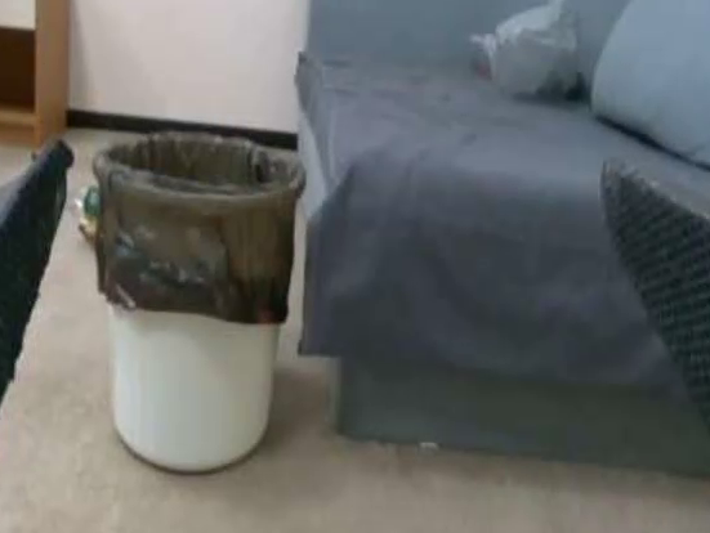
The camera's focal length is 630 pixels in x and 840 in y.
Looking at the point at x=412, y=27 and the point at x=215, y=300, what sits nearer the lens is the point at x=215, y=300.
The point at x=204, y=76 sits 207.6 cm from the camera.
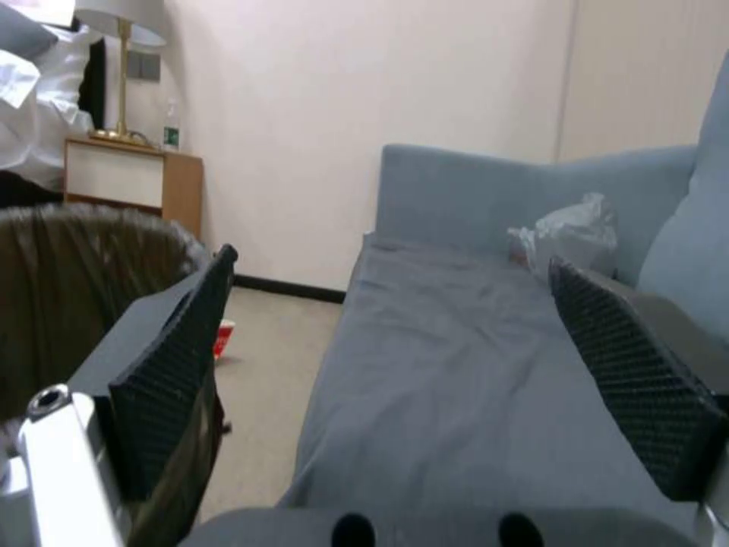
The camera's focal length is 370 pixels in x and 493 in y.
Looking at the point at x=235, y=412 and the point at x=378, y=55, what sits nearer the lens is the point at x=235, y=412.
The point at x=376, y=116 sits 158.3 cm from the camera.
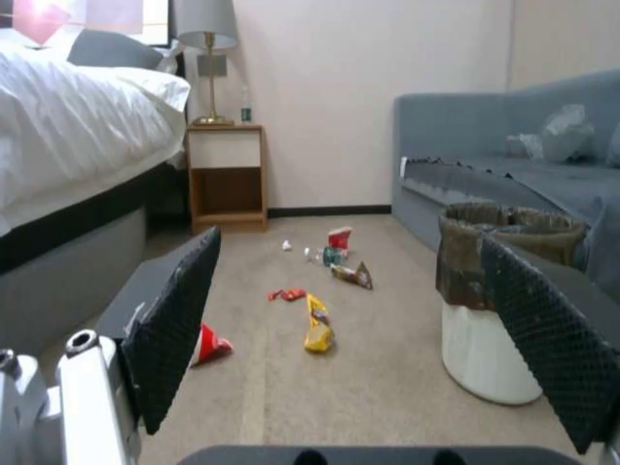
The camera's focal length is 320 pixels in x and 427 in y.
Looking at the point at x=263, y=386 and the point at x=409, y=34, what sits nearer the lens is the point at x=263, y=386.
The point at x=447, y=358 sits 67.9 cm from the camera.
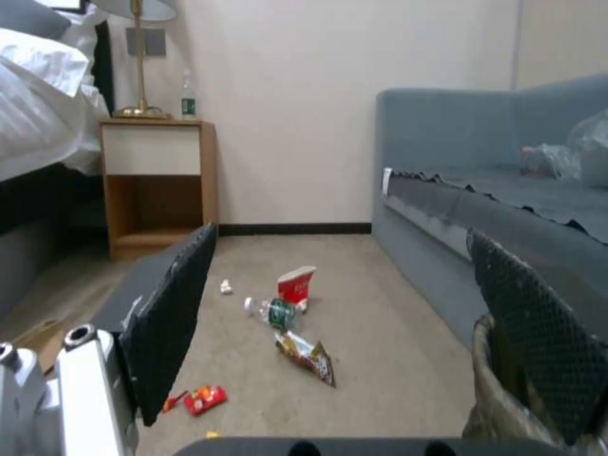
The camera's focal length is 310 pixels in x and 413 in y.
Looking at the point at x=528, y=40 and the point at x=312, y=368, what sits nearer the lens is the point at x=312, y=368.
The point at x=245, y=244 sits 148.0 cm from the camera.
